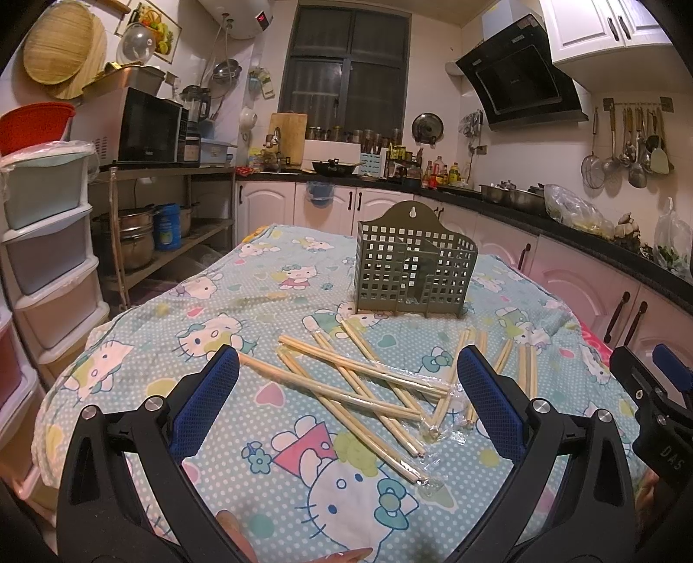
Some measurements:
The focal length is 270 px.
The soft polka-dot cat-print cloth at [242, 294] is at a depth of 0.384 metres.
Relative to the camera, the olive plastic holder at [413, 273] sits at a depth of 0.387 metres.
The point at [356, 299] appears at a camera distance of 0.378 metres.
The point at [468, 343] has a depth from the camera of 0.319 metres.
